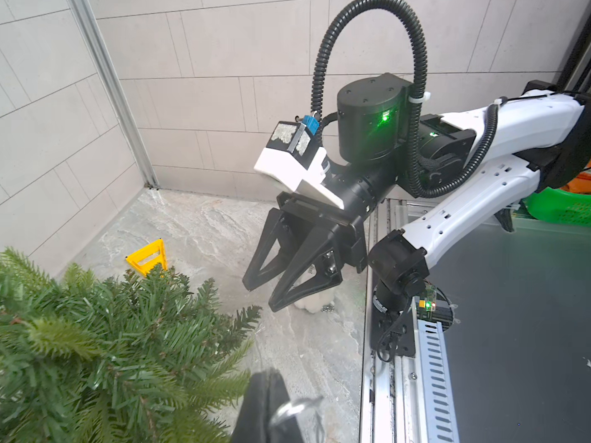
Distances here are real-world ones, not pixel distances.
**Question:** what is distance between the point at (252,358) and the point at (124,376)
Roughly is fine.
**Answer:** 0.33m

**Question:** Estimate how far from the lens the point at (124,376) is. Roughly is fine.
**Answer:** 0.19m

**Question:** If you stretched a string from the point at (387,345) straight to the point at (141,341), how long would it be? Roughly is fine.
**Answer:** 0.41m

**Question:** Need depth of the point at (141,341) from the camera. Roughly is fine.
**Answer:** 0.22m

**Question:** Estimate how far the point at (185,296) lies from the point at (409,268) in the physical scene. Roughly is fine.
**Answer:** 0.34m

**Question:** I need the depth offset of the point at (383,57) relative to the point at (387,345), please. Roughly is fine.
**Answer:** 0.09m

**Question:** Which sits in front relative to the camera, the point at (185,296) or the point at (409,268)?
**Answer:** The point at (185,296)

